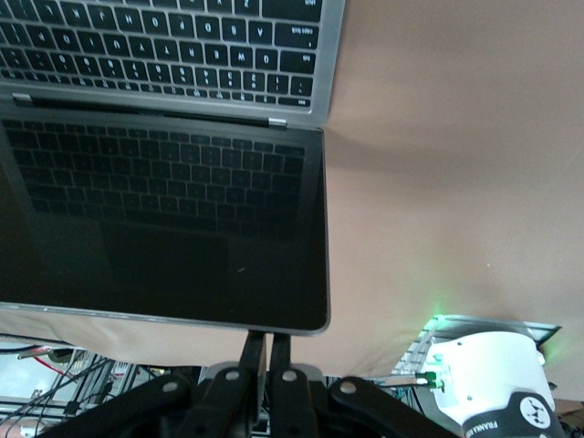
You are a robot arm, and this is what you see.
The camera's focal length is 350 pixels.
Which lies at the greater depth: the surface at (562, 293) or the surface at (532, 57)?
the surface at (562, 293)
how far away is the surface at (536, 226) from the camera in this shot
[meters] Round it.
0.39 m
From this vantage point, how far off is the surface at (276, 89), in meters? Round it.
0.28 m
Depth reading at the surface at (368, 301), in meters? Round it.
0.51 m
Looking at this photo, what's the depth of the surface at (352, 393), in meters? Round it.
0.11 m
